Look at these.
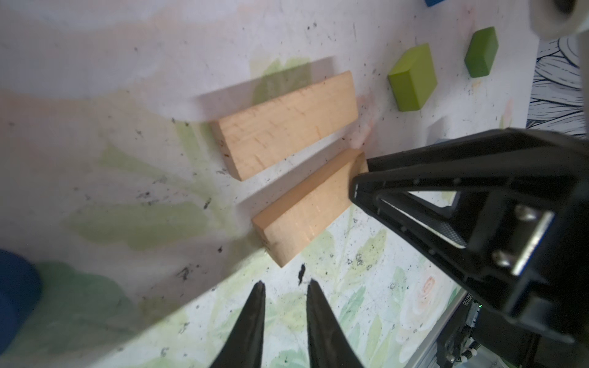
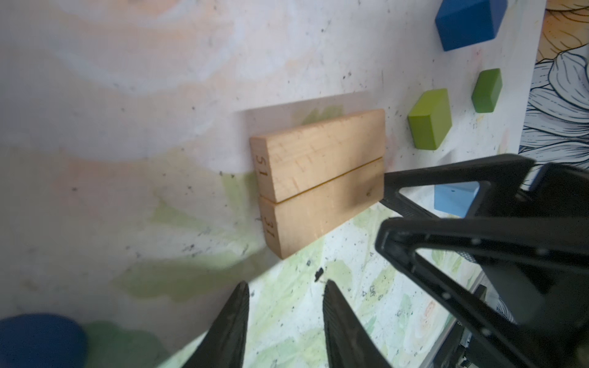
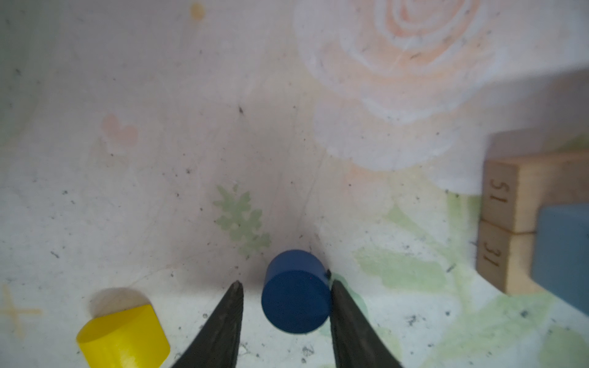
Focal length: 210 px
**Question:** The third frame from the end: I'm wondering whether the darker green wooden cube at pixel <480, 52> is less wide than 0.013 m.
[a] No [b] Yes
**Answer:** [a]

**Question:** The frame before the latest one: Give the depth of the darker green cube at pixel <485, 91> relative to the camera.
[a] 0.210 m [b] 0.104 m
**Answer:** [a]

